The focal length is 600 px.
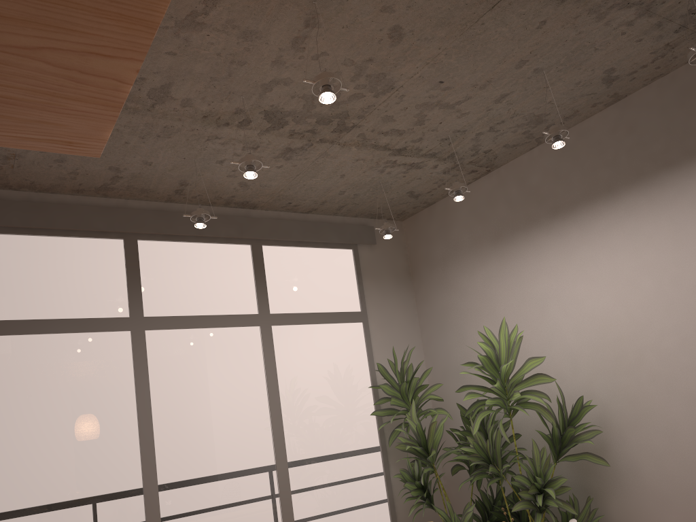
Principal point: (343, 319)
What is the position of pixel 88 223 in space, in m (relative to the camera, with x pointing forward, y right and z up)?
(4.28, -1.82, 0.69)

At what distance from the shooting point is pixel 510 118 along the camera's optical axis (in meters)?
4.04

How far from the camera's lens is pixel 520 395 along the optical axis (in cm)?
370

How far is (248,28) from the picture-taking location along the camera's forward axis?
9.09ft

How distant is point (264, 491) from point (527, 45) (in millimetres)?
3502

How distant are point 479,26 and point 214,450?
3.29 metres

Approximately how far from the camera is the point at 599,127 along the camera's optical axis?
413 cm

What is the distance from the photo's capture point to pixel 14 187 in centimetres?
406

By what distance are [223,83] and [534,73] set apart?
5.87ft

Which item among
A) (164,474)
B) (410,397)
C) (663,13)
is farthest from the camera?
(410,397)

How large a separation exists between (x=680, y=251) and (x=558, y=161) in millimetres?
1151

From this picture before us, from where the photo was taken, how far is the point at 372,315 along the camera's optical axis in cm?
551

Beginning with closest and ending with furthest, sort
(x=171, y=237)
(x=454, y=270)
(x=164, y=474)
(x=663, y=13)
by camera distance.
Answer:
(x=663, y=13) → (x=164, y=474) → (x=171, y=237) → (x=454, y=270)

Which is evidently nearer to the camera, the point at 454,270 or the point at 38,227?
the point at 38,227

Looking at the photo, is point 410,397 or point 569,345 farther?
point 410,397

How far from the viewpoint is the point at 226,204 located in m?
4.89

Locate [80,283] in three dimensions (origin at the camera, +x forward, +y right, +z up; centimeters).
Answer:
(421, -185, 25)

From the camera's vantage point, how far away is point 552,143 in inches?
133

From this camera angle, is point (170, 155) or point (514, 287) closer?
point (170, 155)

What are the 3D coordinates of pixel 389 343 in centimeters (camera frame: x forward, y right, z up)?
(555, 43, -23)

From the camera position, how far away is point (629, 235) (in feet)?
13.0

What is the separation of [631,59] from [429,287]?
2.63m

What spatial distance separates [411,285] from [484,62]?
9.02ft
